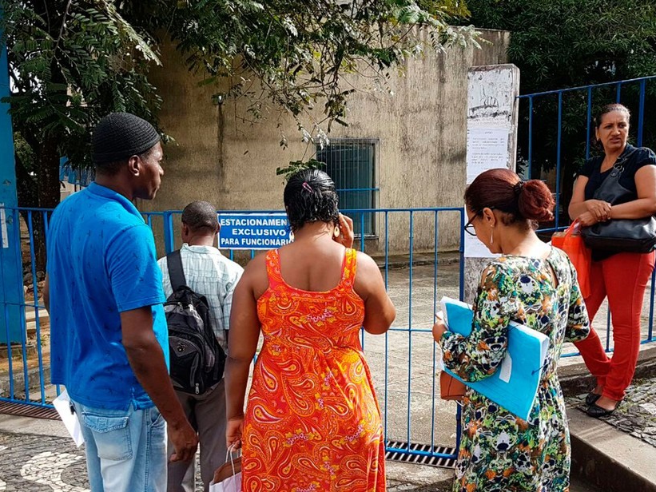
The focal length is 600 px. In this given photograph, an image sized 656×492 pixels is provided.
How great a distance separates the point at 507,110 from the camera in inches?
117

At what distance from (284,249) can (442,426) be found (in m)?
2.44

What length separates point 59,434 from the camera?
13.3ft

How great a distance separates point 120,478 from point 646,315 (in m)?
6.23

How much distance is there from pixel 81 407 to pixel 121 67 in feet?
17.0

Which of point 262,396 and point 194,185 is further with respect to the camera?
point 194,185

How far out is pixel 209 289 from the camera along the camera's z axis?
2716 millimetres

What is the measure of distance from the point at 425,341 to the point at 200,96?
5.82 metres

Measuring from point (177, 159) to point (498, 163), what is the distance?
301 inches

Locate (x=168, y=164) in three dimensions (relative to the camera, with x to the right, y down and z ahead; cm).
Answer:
(-260, -134, 977)

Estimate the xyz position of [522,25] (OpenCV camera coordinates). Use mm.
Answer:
(4181, -4762, 13087)

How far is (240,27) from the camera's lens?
233 inches

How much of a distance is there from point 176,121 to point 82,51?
195 inches

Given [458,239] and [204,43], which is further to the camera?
[458,239]

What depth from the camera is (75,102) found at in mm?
5270

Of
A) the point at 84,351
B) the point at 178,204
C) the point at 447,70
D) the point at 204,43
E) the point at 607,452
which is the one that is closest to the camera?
the point at 84,351

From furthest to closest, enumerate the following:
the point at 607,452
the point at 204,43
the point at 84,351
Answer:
1. the point at 204,43
2. the point at 607,452
3. the point at 84,351

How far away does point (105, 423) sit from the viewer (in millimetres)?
2011

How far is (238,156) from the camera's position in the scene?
1036 cm

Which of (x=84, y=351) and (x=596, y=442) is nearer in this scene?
(x=84, y=351)

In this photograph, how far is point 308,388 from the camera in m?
2.07

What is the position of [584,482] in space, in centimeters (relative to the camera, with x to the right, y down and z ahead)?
(138, 127, 328)

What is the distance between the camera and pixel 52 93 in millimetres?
5407
